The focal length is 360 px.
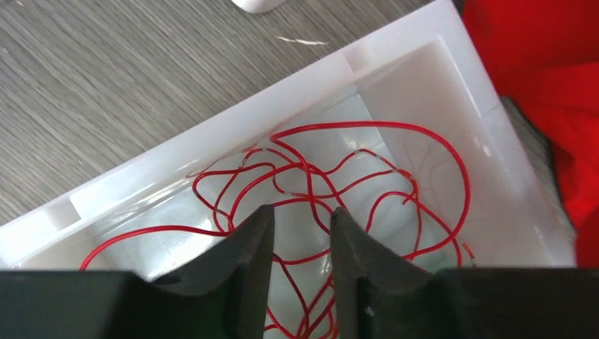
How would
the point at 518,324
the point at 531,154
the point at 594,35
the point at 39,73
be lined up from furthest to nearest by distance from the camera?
the point at 531,154, the point at 39,73, the point at 594,35, the point at 518,324

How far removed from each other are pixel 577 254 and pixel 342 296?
0.056 meters

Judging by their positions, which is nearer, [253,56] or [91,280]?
[91,280]

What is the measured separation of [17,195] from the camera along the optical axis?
0.163m

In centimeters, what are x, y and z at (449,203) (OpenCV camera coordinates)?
(6.4, 1.5, 15.1)

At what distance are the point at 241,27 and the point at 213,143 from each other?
8.9 centimetres

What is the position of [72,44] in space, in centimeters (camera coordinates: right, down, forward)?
(-10.4, -5.7, 16.5)

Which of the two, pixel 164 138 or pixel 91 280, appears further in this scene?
pixel 164 138

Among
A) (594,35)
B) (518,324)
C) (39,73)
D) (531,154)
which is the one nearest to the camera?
(518,324)

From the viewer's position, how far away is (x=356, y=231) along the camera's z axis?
0.111 m

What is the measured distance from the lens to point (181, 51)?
0.172 meters

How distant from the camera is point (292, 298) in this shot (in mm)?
176

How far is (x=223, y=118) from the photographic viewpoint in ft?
0.368

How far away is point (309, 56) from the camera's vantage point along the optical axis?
18.0 cm

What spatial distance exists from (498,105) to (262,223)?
8.3 cm

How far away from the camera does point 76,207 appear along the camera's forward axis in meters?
0.104

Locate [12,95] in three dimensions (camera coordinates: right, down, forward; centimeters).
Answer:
(-12.9, -3.3, 16.2)

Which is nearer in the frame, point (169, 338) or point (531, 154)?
point (169, 338)

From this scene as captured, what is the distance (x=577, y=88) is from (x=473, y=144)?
0.379 feet

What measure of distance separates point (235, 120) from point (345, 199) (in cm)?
8.5

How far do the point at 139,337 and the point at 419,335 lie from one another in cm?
3.1

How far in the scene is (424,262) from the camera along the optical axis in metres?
0.183

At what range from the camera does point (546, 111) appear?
18.7 centimetres
